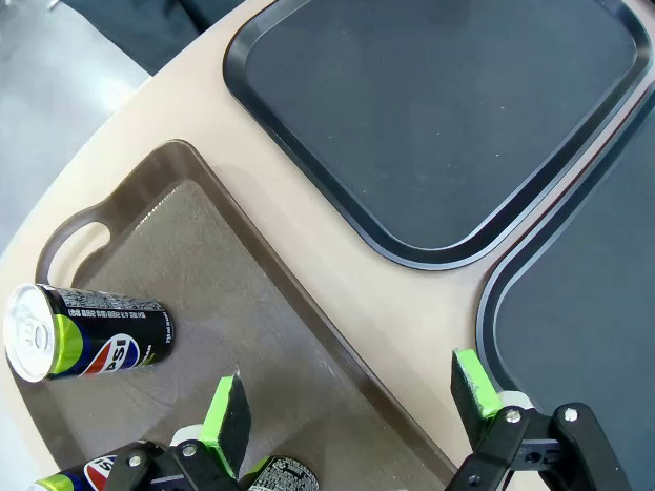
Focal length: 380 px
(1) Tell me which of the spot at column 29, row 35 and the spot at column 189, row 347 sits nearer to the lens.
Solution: spot at column 189, row 347
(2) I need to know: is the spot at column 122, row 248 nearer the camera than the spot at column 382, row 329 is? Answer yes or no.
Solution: No
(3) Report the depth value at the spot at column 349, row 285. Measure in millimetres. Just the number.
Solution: 246
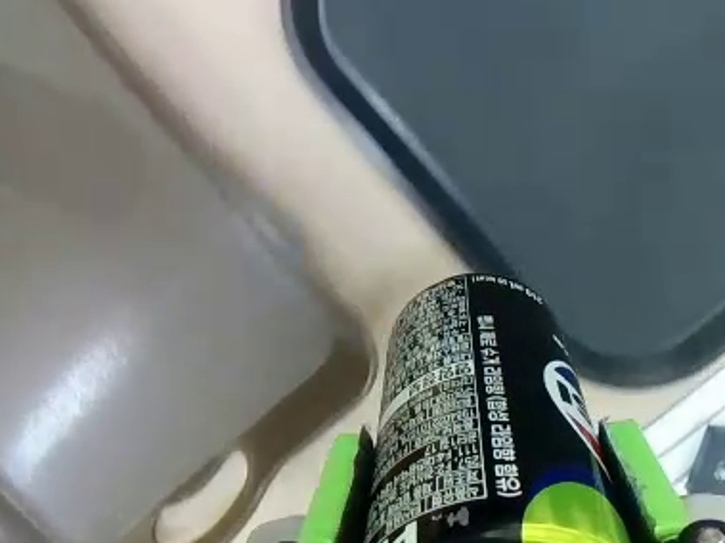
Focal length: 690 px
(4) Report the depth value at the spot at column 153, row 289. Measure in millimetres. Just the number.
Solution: 329
